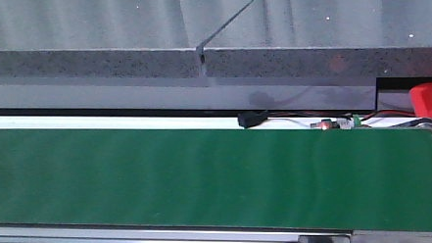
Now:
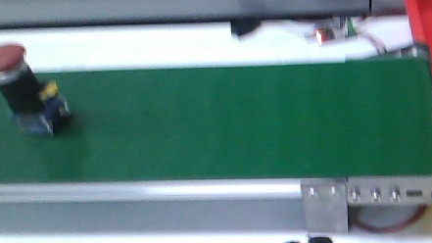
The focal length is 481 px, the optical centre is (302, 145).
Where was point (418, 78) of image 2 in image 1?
[429, 147]
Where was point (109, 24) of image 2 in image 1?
[116, 112]
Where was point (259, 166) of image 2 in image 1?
[249, 217]
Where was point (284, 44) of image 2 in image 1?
hidden
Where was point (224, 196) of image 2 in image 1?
out of view
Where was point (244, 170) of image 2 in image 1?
[232, 222]
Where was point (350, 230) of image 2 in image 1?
out of view
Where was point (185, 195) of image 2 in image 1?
out of view
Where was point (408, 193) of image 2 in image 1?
out of view
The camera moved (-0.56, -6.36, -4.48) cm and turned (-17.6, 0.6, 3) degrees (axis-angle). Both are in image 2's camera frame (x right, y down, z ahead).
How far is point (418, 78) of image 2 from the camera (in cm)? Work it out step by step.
In image 1: (429, 147)
Lens distortion: small
Without the rotation = (429, 147) rotated by (17.6, -0.6, -3) degrees = (426, -12)
Shift in y = -12 - 78 = -90 px
Pixels from centre = -12 - 145 = -157 px
Depth = (focal length * move down - pixels from centre * move ahead) / shift = (481 * (-6.36) - (-157) * (-4.48)) / (-90) = (-3059.16 - 703.36) / (-90) = -3762.52 / (-90) = 41.8 cm
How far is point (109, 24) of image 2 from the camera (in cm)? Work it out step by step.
In image 1: (116, 112)
Lens distortion: small
Without the rotation = (116, 112) rotated by (17.6, -0.6, -3) degrees = (91, -34)
Shift in y = -34 - 24 = -58 px
Pixels from centre = -34 - 145 = -179 px
Depth = (focal length * move down - pixels from centre * move ahead) / shift = (481 * (-6.36) - (-179) * (-4.48)) / (-58) = (-3059.16 - 801.92) / (-58) = -3861.08 / (-58) = 66.6 cm
